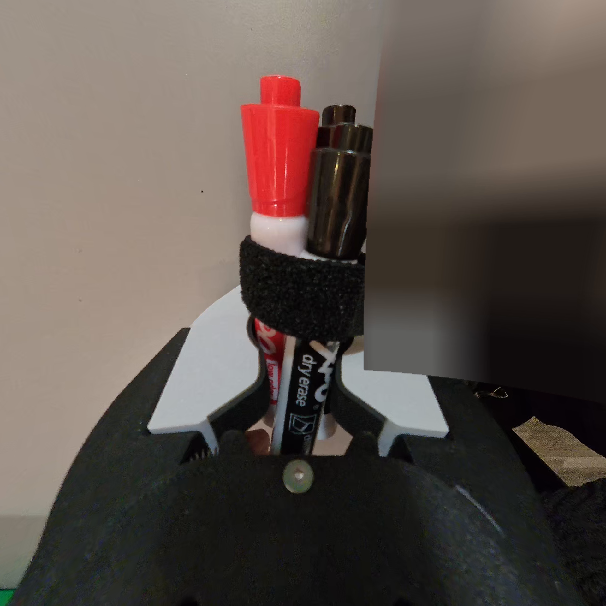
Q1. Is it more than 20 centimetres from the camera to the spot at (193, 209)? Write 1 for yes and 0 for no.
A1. 0

